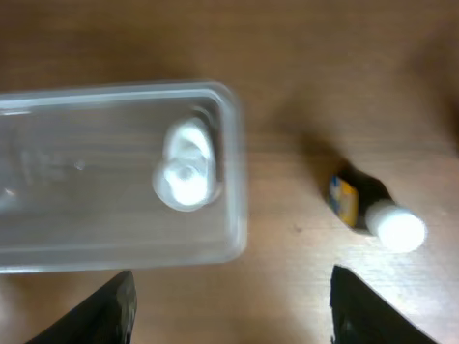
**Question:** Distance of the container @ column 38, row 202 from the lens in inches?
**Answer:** Around 13.2 inches.

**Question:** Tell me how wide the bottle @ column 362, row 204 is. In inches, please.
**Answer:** 1.5 inches, roughly.

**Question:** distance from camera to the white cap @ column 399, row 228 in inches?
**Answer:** Roughly 8.7 inches from the viewpoint.

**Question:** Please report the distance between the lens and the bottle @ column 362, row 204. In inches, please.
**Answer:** 10.1 inches from the camera.

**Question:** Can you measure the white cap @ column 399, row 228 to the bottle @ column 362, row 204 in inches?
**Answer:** Estimated: 1.6 inches.

